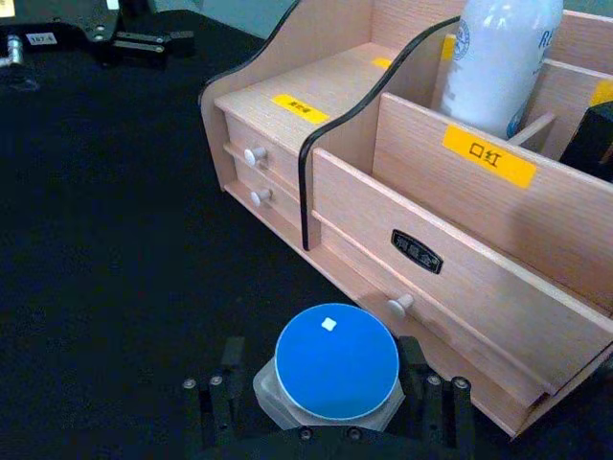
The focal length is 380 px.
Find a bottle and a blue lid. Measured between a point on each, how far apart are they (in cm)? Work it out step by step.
Bottle: pixel (505, 35), depth ≈ 17.3 cm
Blue lid: pixel (337, 364), depth ≈ 16.0 cm
Difference across the image ≈ 16.7 cm
Depth difference = 17.3 − 16.0 = 1.3 cm
Distance = √(difference across the image² + depth difference²) = √(16.7² + 1.3²) = 16.8 cm
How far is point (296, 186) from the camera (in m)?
0.26
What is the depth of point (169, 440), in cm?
19.4
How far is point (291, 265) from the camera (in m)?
0.27
